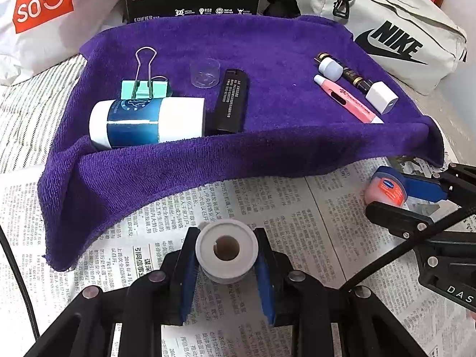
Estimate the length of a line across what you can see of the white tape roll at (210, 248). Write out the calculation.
Actual size ≈ 2.8 cm
Edge pixels: (197, 259), (257, 242)
Size in the image = sqrt((257 - 197)^2 + (259 - 242)^2) = 62 px
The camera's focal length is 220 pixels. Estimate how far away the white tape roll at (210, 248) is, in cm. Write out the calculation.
Depth = focal length * actual size / size in the image = 220 * 2.8 / 62 = 9.9 cm
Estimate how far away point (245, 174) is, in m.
0.141
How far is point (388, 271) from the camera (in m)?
0.118
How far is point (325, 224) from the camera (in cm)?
13.6
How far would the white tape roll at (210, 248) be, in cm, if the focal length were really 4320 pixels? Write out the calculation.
Depth = focal length * actual size / size in the image = 4320 * 2.8 / 62 = 195.1 cm
